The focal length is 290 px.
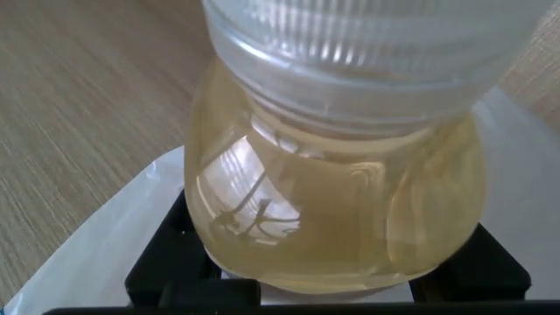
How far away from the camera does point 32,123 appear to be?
0.207 m

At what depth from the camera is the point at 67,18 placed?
10.51 inches

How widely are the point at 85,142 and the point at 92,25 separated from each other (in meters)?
0.134

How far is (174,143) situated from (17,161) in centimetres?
10.4

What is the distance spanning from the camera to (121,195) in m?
0.188

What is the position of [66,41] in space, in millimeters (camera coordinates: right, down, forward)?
(-190, -103, 252)

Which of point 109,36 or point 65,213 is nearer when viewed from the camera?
point 65,213

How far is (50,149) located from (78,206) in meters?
0.053

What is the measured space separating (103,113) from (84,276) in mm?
120

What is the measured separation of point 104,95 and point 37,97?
4.9cm

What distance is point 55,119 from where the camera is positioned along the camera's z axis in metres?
0.211

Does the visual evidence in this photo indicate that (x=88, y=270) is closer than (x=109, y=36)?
Yes

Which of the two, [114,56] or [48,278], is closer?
[48,278]

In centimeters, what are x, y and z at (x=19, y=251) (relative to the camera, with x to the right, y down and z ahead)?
(-15.1, 5.6, 16.4)

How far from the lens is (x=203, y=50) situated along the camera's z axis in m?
0.263

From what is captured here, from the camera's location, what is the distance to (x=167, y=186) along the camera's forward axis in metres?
0.194

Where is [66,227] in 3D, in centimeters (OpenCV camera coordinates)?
(-13.1, 4.5, 17.4)

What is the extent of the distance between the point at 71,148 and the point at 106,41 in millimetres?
115

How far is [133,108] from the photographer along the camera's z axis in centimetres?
22.3

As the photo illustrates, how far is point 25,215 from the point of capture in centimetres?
17.5

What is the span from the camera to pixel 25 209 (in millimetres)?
177
